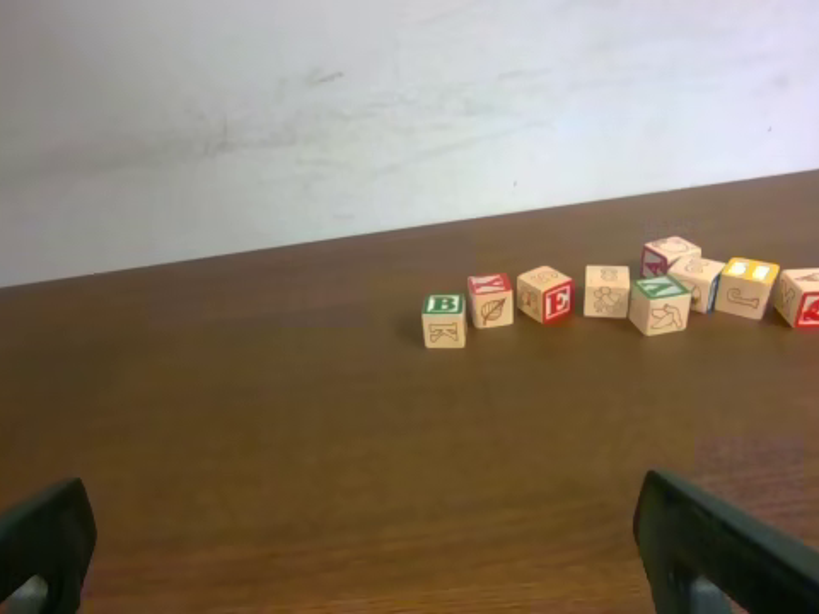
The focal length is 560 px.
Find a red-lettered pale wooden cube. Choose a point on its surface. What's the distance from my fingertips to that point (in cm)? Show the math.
Where the fingertips would meet: pixel (363, 504), depth ≈ 9.5 cm
Red-lettered pale wooden cube: pixel (816, 295), depth ≈ 36.0 cm
Ahead = object depth − fingertip depth = 36.0 − 9.5 = 26.5 cm
Right of the fingertips ≈ 29.5 cm
Down from the fingertips ≈ -4.2 cm
Distance = √(ahead² + right² + down²) = √(26.5² + 29.5² + (-4.2)²) = 39.9 cm
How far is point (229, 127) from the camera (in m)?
0.562
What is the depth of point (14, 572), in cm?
7.4
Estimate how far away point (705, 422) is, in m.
0.317
